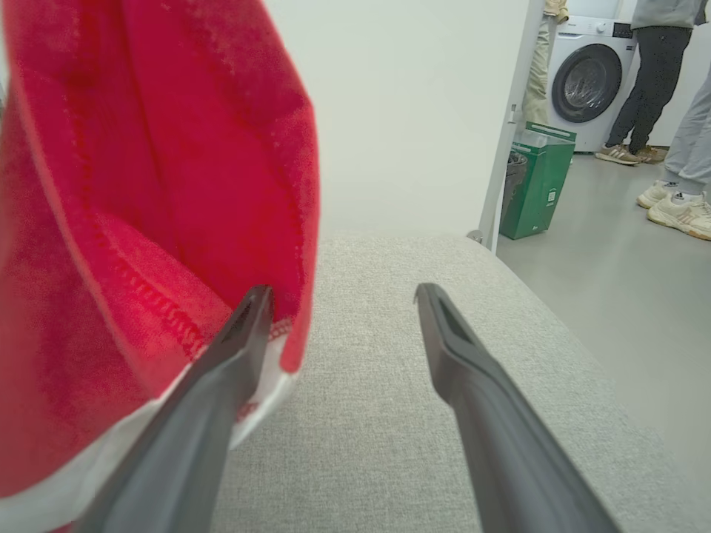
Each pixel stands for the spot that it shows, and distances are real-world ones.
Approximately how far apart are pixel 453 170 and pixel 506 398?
2.362 feet

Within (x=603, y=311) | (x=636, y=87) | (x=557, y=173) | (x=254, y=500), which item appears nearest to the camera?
(x=254, y=500)

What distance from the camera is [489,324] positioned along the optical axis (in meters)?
0.324

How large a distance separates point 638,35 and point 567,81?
1.366 feet

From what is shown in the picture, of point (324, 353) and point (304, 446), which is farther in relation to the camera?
point (324, 353)

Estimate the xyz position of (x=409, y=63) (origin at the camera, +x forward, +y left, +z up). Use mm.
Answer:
(625, -92, 346)

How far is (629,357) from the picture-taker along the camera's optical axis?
38.15 inches

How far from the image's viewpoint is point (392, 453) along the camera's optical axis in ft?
0.691

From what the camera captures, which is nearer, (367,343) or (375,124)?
(367,343)

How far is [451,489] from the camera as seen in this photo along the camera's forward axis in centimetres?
19.8

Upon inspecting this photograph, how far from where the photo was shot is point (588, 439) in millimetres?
235

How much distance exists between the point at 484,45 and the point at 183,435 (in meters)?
0.740

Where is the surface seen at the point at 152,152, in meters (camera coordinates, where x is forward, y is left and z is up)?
(0.129, 0.075, 0.042)

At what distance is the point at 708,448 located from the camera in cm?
75.9

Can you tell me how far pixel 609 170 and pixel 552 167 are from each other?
127.3 cm

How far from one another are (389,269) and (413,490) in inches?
8.88

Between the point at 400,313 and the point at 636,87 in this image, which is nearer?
the point at 400,313

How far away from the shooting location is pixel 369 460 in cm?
20.5

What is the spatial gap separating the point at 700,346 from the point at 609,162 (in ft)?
6.076

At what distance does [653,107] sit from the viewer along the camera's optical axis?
2.325 metres

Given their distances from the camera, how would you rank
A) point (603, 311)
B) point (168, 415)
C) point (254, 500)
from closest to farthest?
point (168, 415) → point (254, 500) → point (603, 311)

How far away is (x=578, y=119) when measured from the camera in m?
2.521

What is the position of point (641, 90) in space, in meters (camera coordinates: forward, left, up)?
(2.314, -1.775, 1.092)
